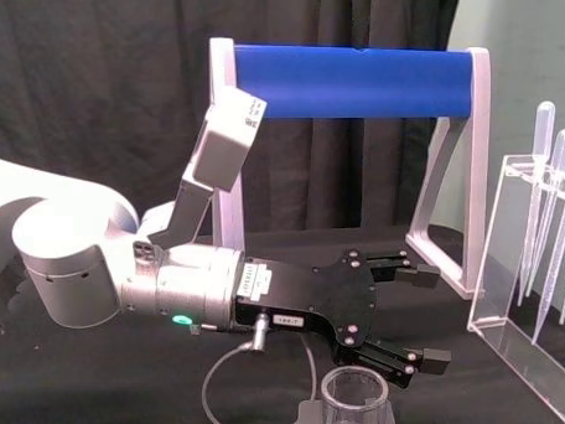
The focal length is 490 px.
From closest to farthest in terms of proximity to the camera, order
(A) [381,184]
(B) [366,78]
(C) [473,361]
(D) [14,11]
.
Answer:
1. (C) [473,361]
2. (B) [366,78]
3. (A) [381,184]
4. (D) [14,11]

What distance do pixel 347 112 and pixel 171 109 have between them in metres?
0.713

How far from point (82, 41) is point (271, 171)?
48.7 centimetres

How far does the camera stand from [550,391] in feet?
1.336

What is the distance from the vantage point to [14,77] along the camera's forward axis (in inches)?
43.89

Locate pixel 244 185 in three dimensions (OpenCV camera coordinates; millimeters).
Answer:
(-85, -60, 1144)

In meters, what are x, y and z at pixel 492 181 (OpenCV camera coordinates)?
(0.487, -0.071, 1.104)

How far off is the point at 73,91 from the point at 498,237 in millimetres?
981

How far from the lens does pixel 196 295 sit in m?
0.330

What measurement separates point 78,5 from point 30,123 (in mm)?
283

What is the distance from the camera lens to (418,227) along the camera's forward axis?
2.243 ft

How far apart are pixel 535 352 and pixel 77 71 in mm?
1049

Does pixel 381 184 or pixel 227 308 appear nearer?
pixel 227 308

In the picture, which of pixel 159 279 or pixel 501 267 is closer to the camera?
pixel 159 279

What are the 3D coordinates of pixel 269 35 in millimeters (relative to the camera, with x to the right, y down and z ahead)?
(-25, -370, 1051)

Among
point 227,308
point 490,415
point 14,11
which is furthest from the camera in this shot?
point 14,11

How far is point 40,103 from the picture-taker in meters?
1.133

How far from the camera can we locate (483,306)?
49.5 cm

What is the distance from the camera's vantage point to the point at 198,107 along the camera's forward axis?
1.124 m

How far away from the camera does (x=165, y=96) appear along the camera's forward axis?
3.668 feet

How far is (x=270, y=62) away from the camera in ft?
1.563

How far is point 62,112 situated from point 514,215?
3.316 feet
